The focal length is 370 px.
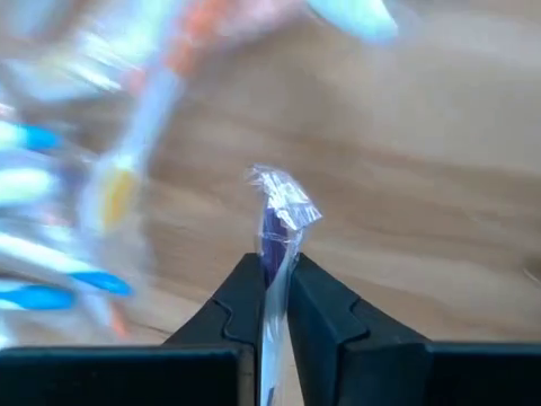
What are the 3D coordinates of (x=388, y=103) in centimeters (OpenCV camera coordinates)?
(4.0, -3.4, 12.9)

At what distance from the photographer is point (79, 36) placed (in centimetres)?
13.1

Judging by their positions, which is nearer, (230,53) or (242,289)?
(242,289)

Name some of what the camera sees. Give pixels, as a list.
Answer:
- wrapped toothbrush (276, 220)

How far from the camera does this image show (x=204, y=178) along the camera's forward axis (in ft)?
0.47

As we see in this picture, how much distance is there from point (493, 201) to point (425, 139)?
31 mm

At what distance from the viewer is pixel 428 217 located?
134 millimetres

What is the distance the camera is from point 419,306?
0.14 meters

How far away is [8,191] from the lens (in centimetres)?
14.1

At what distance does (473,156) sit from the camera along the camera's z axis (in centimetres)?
12.8

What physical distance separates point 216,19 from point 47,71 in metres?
0.07

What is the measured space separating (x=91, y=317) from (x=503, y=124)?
0.584ft

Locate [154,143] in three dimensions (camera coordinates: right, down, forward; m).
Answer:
(-0.045, -0.023, 0.140)

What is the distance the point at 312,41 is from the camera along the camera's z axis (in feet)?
0.41

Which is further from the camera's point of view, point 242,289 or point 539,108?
point 539,108

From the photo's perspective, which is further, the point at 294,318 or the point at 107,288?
the point at 107,288

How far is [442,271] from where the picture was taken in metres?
0.14

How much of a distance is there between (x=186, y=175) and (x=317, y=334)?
3.61 inches
